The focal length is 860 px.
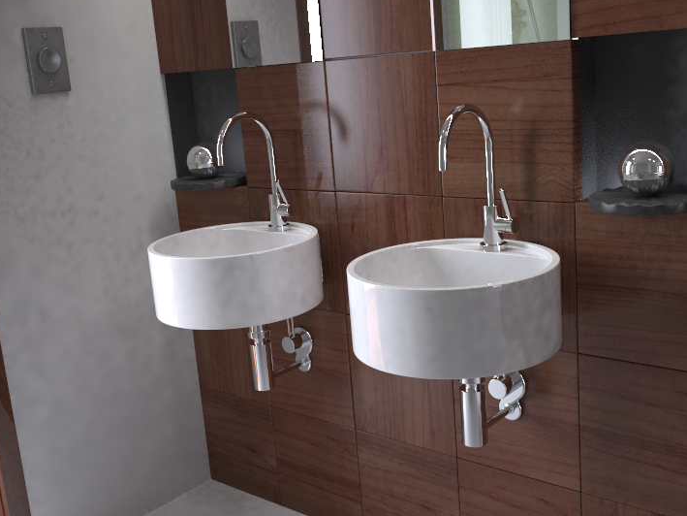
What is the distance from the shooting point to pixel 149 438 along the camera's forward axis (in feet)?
8.34

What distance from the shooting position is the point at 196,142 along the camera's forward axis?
2587 millimetres

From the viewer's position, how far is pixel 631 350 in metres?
1.72

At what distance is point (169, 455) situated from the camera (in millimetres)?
2607

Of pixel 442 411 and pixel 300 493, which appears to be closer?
pixel 442 411

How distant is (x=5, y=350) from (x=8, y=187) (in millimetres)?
412

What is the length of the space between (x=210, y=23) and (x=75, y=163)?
0.52 m

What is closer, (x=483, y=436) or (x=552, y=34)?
(x=552, y=34)

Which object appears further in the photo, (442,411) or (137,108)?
(137,108)

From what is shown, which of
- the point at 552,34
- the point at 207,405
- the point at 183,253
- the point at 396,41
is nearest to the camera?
the point at 552,34

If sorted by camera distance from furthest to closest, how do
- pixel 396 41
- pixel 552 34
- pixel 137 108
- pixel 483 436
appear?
pixel 137 108 → pixel 396 41 → pixel 483 436 → pixel 552 34

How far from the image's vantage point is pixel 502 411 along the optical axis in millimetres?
1894

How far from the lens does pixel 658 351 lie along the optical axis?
5.51 ft

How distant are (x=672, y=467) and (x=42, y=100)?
5.60 ft

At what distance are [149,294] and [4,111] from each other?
0.67 m

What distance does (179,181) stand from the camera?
2.39 m

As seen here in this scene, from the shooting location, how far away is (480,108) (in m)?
1.81

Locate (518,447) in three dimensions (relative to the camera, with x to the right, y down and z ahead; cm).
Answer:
(40, 43, 195)

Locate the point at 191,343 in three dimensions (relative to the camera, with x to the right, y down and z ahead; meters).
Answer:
(-0.47, 0.26, 2.63)

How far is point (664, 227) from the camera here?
1618mm

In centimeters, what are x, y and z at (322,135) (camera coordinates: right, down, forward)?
(-5, -30, 211)

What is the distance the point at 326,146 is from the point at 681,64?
0.84m

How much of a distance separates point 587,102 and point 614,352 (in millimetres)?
508
